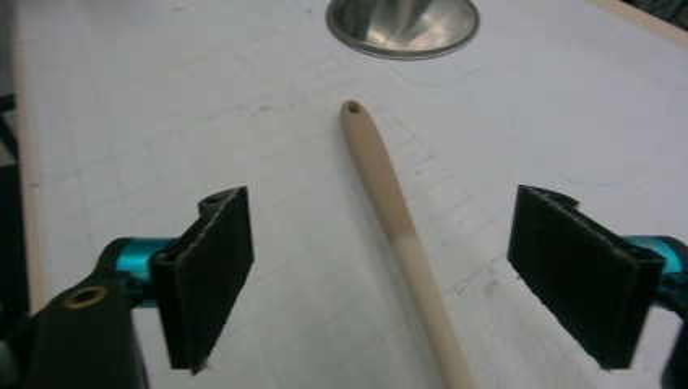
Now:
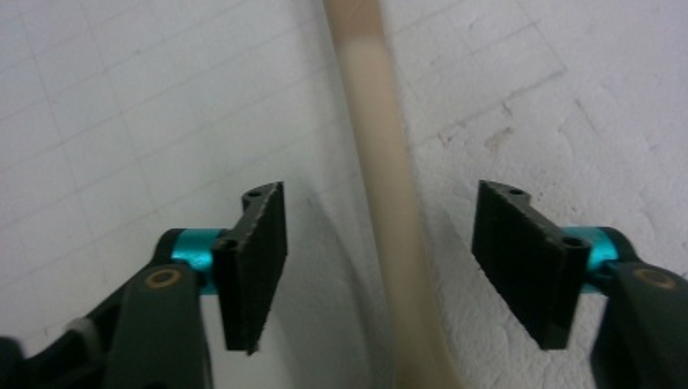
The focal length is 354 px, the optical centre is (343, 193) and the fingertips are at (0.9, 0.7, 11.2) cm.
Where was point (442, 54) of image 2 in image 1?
[446, 239]
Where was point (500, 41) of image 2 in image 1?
[478, 230]
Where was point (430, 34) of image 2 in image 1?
[437, 228]
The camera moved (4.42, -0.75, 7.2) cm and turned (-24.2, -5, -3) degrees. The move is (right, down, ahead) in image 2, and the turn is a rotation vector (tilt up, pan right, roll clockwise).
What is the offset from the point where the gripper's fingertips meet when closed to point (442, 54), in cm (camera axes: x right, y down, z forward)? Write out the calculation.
In image 1: (446, 239)
Lens distortion: small
Corrected for the turn = (446, 239) rotated by (24.2, 5, 3) degrees = (486, 92)
Disparity in x = 486 − 442 = 44 px
Pixels from centre = 486 − 343 = 143 px
Depth = (focal length × move right − pixels from centre × move ahead) ÷ disparity = (354 × 4.42 − 143 × 7.2) ÷ 44 = (1564.68 − 1029.6) ÷ 44 = 535.08 ÷ 44 = 12.2 cm
Right of the camera = (x − centre x) × depth ÷ focal length = (442 − 343) × 12.2 ÷ 354 = 3.4 cm
Down from the camera = (y − centre y) × depth ÷ focal length = (54 − 193) × 12.2 ÷ 354 = -4.8 cm
From the fingertips = (right, down, depth) − fingertips = (3.4, -4.8, 12.2) − (0.9, 0.7, 11.2) = (2.5, -5.5, 1.0) cm
Between the fingers? no
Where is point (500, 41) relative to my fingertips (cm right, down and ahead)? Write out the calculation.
In image 1: (478, 230)
Lens distortion: small
Corrected for the turn = (478, 230) rotated by (24.2, 5, 3) degrees = (524, 84)
Disparity in y = 84 − 41 = 43 px
Pixels from centre = 84 − 193 = -109 px
Depth = (focal length × move down − pixels from centre × move ahead) ÷ disparity = (354 × (-0.75) − (-109) × 7.2) ÷ 43 = (-265.5 − (-784.8)) ÷ 43 = 519.3 ÷ 43 = 12.1 cm
Right of the camera = (x − centre x) × depth ÷ focal length = (500 − 343) × 12.1 ÷ 354 = 5.4 cm
Down from the camera = (y − centre y) × depth ÷ focal length = (41 − 193) × 12.1 ÷ 354 = -5.2 cm
From the fingertips = (right, down, depth) − fingertips = (5.4, -5.2, 12.1) − (0.9, 0.7, 11.2) = (4.5, -5.9, 0.9) cm
Between the fingers? no
